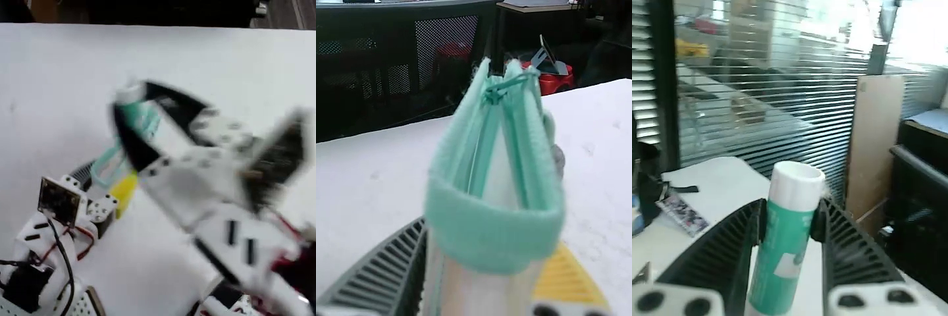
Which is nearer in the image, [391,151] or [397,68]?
[391,151]

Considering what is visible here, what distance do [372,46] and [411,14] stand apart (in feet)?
0.315

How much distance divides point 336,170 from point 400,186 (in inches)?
3.89

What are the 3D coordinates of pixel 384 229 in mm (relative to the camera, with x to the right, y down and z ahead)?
(-95, 77, 312)

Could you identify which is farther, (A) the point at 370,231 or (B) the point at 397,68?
(B) the point at 397,68

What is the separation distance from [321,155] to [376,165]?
0.088 m

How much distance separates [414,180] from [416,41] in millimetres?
358

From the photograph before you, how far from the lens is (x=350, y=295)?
80mm

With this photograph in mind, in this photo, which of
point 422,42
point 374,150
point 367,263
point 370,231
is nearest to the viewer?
point 367,263

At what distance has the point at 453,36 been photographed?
2.095ft

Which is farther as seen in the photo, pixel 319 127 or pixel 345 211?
pixel 319 127

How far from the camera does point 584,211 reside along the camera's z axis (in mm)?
360

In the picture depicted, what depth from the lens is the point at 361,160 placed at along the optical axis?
16.04 inches

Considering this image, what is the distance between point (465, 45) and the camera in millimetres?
669

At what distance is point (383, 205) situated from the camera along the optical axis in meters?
0.341

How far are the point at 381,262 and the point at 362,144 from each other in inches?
14.63

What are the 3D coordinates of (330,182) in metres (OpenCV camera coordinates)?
(-0.183, 0.031, 0.372)

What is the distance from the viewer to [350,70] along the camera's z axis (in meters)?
0.581

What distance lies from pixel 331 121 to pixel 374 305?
64.2 centimetres

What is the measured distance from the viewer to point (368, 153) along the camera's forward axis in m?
0.419

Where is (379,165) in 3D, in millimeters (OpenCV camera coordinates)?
(-129, 9, 400)

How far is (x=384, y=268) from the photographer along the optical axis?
0.092m

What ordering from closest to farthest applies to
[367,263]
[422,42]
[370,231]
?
1. [367,263]
2. [370,231]
3. [422,42]
